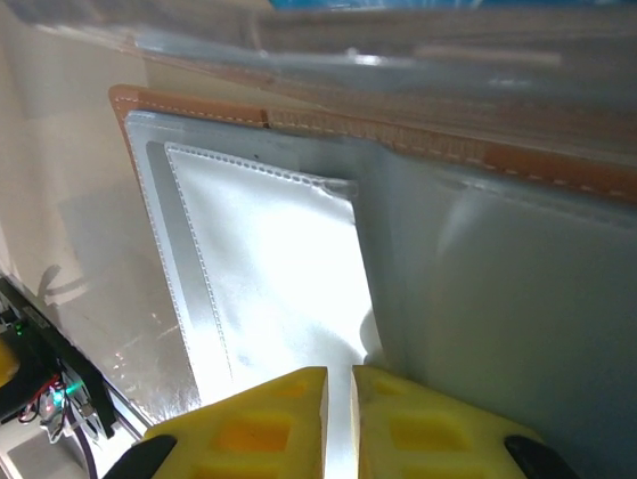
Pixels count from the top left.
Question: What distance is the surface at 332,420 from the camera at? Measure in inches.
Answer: 4.4 inches.

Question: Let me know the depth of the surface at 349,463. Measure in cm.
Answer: 11.6 centimeters.

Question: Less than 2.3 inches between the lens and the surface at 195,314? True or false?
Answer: False.

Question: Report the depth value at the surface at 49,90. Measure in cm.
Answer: 16.5 centimeters.

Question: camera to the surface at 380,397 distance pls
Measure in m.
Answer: 0.076 meters.

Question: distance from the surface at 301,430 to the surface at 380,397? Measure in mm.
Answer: 16 millimeters.

